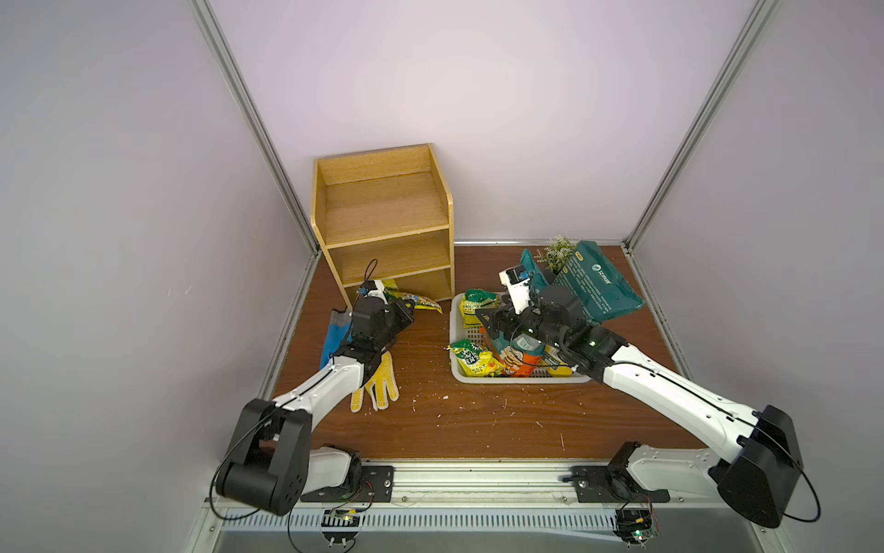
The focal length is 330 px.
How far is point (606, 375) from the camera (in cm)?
53.0
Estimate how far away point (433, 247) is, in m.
0.990
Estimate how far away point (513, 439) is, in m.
0.815
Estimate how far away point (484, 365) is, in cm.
82.8
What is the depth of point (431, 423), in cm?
84.2
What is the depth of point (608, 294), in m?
0.754
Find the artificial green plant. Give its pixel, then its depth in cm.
(555, 255), 96.7 cm
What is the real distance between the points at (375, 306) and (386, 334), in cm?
8.2
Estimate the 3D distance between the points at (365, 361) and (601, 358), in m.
0.417
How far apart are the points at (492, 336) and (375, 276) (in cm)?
41.1
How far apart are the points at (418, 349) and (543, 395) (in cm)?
36.7
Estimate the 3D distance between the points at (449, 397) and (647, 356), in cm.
51.6
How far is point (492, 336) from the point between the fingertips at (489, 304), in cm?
10.0
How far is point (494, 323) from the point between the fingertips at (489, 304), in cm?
10.2
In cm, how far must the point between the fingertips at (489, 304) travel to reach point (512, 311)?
10.6
